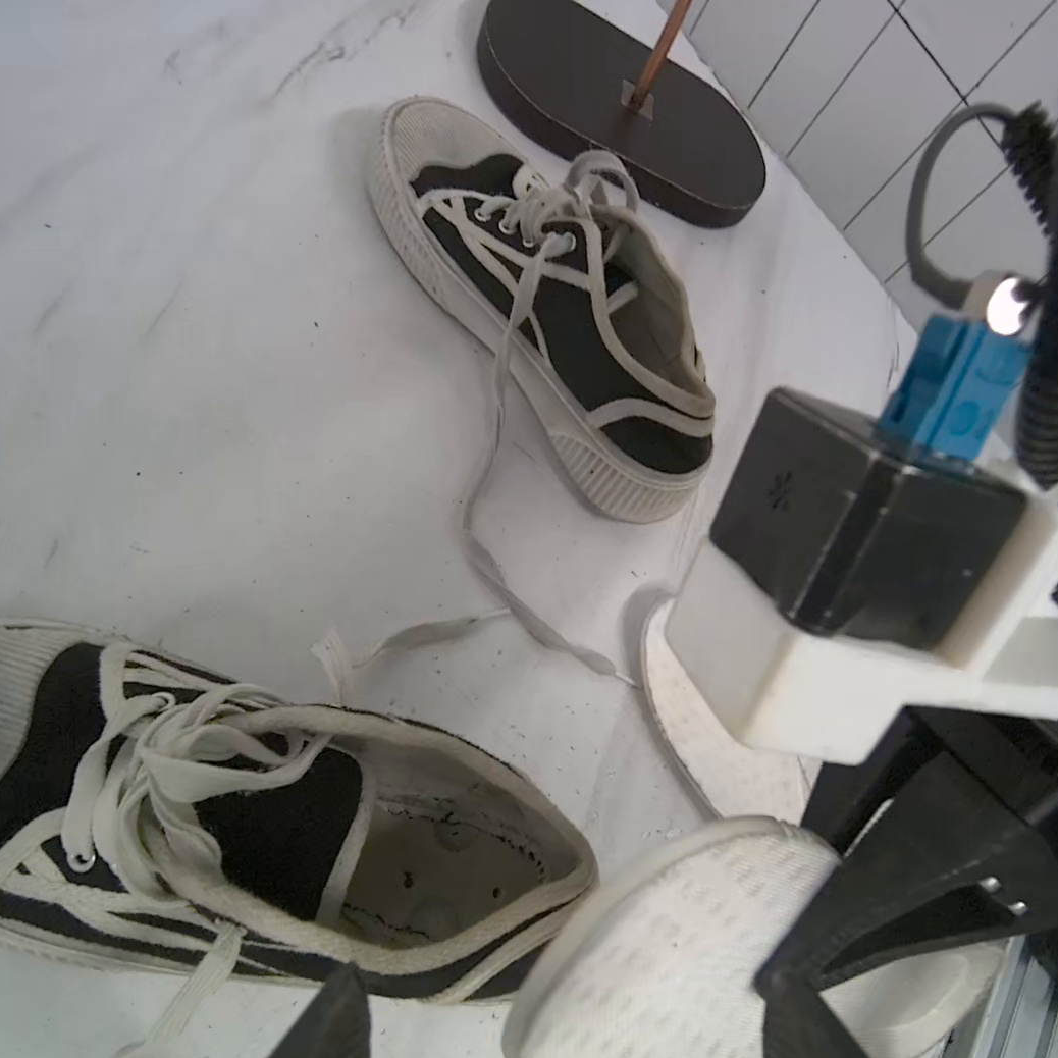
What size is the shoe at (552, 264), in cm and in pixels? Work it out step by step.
Physical size ~ 23.0 cm
Endpoints: (424, 98), (706, 465)
Size in the image = sqrt((706 - 424)**2 + (465 - 98)**2) = 463 px
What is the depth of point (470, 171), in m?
0.351
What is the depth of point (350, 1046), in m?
0.081
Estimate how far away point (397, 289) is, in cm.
35.9
